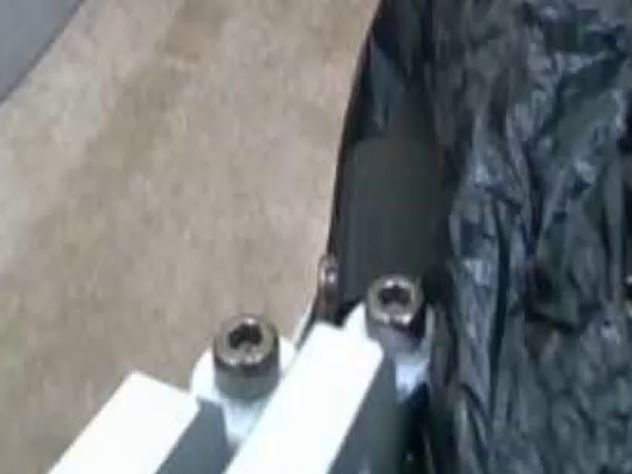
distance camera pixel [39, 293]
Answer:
From the lens, pixel [39, 293] is about 54.9 centimeters away.
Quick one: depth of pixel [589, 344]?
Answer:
The scene depth at pixel [589, 344] is 8.9 centimeters.
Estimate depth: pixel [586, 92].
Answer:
By my estimate, pixel [586, 92] is 9.8 centimeters from the camera.
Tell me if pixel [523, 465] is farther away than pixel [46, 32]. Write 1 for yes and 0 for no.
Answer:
0
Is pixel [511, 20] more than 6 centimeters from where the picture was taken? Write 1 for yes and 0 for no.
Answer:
1
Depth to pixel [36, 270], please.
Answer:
Looking through the camera, pixel [36, 270] is about 55.8 centimeters away.
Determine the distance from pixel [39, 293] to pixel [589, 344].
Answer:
Pixel [39, 293] and pixel [589, 344] sit about 51.2 centimeters from each other.
